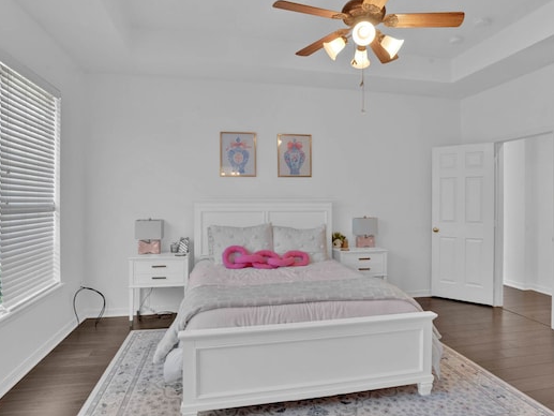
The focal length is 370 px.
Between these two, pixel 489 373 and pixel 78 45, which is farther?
pixel 78 45

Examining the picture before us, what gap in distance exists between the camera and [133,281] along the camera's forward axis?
3840 mm

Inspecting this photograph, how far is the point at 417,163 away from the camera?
4.81m

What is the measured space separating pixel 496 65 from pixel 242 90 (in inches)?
108

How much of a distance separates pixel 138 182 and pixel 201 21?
182cm

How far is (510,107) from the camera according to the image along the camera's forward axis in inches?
164

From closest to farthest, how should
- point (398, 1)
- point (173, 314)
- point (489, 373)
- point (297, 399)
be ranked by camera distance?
point (297, 399), point (489, 373), point (398, 1), point (173, 314)

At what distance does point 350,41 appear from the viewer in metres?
3.80

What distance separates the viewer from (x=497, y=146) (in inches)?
173

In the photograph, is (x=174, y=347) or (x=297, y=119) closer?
(x=174, y=347)

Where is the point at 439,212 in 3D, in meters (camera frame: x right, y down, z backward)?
(2.13, 0.06, -4.72)

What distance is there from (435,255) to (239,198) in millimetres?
2653

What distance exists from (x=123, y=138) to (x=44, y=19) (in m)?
1.36

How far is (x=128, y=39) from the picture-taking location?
11.6 feet

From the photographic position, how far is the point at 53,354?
315 cm

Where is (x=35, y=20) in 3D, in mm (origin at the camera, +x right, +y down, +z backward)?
(-1910, -1487, -3039)

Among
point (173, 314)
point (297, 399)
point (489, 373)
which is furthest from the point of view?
point (173, 314)

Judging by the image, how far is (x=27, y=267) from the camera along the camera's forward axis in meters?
2.98

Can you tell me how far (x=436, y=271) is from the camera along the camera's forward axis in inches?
186

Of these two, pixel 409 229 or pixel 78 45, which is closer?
pixel 78 45

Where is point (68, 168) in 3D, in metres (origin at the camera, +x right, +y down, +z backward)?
(-2.03, -0.38, -3.71)

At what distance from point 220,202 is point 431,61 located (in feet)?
9.65

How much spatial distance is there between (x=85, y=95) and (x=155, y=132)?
0.79 metres
